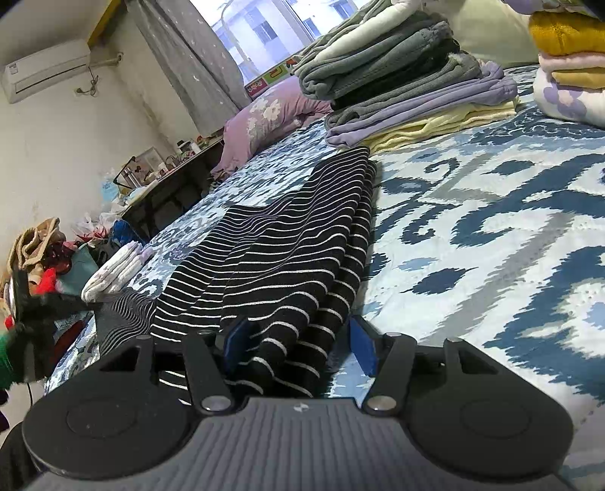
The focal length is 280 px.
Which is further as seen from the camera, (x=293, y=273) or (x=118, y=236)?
(x=118, y=236)

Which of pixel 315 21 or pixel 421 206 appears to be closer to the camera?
pixel 421 206

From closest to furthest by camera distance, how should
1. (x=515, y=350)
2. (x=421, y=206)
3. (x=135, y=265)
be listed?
(x=515, y=350)
(x=421, y=206)
(x=135, y=265)

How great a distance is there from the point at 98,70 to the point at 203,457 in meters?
2.791

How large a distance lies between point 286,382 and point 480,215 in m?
0.156

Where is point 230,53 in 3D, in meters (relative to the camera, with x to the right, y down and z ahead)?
(-0.451, -1.329, 1.463)

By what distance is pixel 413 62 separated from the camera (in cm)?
28.1

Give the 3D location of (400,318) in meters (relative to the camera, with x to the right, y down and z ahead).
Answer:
(0.052, 0.032, 0.136)

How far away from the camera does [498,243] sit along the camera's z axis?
5.14 inches

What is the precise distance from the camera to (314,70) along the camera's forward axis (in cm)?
33.9

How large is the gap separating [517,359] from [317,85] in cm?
39.1

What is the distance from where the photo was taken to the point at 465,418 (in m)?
0.046

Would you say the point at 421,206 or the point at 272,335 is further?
the point at 421,206

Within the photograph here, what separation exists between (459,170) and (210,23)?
78.99 inches

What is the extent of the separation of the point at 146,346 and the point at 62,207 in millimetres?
1927

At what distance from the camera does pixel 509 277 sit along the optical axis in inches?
4.30

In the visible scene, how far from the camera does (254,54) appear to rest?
4.759ft

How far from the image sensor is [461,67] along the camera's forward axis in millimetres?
244

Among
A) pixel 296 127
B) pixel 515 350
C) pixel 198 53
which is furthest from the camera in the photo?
pixel 198 53

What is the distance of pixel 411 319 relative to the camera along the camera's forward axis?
13.0cm

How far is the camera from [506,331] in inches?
3.60

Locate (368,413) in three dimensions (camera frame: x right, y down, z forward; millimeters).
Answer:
(16, 36, 55)

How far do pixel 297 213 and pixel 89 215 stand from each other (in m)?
1.605
